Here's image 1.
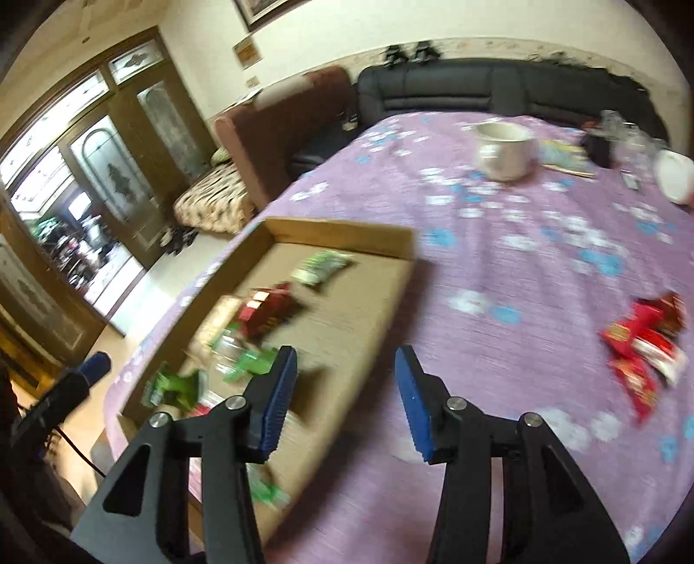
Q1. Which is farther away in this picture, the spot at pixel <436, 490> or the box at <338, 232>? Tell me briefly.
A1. Farther: the box at <338, 232>

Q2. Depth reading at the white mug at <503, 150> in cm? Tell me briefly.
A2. Roughly 25.1 cm from the viewpoint.

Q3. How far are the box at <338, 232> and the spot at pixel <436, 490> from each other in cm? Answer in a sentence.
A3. They're about 24.7 cm apart.

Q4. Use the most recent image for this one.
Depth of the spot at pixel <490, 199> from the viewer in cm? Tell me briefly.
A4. Depth: 27.3 cm.

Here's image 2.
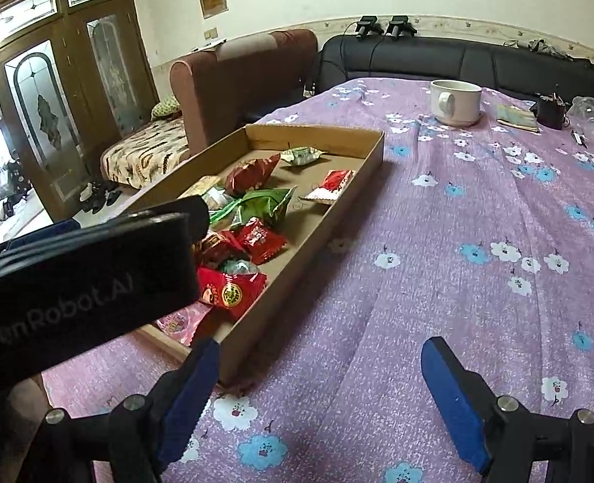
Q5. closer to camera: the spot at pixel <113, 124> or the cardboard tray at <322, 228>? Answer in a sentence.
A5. The cardboard tray at <322, 228> is closest.

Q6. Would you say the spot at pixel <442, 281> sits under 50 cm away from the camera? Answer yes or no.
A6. Yes

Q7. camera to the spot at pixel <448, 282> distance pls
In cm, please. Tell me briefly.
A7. About 19.4 cm from the camera.

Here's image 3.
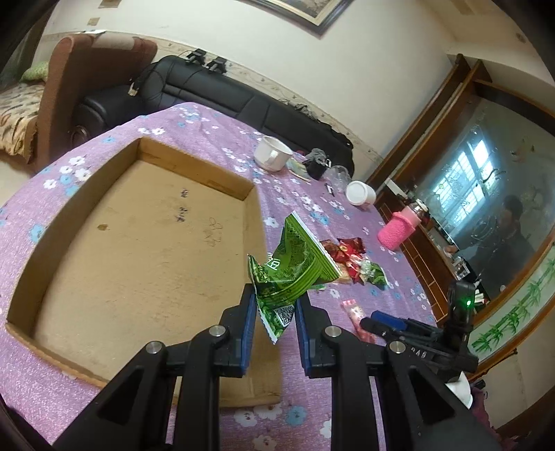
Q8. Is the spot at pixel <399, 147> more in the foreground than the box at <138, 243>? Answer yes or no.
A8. No

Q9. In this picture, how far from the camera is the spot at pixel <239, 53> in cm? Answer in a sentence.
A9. I'd estimate 122.4 cm.

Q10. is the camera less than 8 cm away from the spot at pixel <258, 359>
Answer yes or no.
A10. No

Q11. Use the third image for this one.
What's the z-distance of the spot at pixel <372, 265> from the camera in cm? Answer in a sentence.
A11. I'd estimate 40.6 cm.

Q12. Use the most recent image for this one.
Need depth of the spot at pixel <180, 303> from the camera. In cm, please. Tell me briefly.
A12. 17.0 cm, roughly.

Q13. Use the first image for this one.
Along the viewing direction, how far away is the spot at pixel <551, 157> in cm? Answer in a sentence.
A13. That's 29.1 cm.

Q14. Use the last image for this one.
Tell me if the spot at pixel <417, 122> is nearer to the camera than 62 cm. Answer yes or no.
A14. No

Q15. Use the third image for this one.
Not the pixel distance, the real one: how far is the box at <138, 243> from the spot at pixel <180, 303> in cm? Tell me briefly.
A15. roughly 7.6 cm

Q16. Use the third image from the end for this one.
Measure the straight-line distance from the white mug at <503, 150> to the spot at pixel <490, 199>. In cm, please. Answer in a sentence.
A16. My estimate is 6.8 cm.

